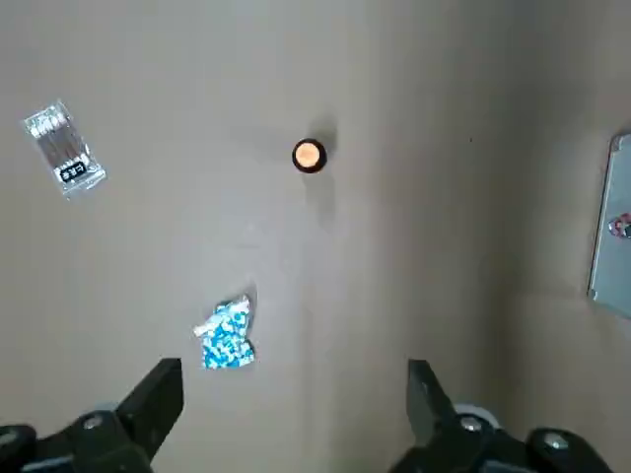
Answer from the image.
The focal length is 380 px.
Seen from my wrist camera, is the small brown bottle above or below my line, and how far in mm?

114 up

